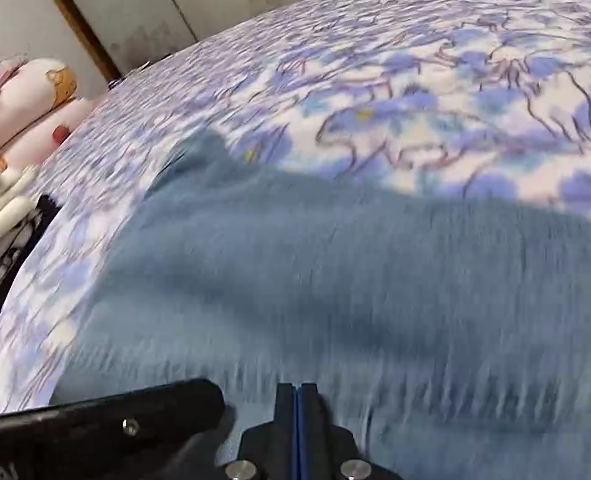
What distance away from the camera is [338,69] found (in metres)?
0.411

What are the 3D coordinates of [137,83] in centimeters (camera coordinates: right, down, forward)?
(-54.7, -56.7, 118.8)

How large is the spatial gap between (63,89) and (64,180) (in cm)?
81.2

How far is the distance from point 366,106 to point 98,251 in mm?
277

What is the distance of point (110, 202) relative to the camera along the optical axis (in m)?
0.412

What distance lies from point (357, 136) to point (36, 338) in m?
0.323

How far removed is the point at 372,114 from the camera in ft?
0.965

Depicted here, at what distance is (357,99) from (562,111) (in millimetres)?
175

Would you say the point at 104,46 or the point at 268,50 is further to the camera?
the point at 104,46

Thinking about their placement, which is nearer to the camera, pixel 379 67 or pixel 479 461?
pixel 479 461

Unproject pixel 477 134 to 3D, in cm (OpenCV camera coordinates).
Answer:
(12.0, -7.4, 22.9)

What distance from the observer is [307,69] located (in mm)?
458

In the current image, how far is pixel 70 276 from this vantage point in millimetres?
327

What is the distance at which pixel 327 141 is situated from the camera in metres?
0.287

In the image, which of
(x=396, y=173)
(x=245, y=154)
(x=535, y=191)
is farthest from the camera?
(x=245, y=154)

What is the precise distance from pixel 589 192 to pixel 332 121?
207 millimetres

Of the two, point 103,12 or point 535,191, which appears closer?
point 535,191

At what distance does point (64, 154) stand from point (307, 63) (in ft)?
2.468

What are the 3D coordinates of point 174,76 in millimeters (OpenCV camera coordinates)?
(-329, -463, 960)

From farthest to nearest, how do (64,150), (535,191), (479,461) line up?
(64,150) > (535,191) > (479,461)

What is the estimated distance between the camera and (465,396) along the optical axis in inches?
4.86

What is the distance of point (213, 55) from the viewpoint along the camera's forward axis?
922 mm

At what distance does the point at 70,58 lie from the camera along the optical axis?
1.838 metres
